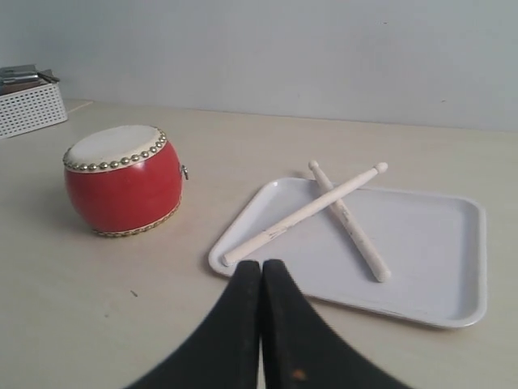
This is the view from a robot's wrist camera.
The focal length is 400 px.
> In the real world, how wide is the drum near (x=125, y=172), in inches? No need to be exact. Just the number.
5
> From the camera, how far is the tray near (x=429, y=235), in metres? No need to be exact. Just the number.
0.42
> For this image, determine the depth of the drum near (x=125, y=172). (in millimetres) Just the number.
442
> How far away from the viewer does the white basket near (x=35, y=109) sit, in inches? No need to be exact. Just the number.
35
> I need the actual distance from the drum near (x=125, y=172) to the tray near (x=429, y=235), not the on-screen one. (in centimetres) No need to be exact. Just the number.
34
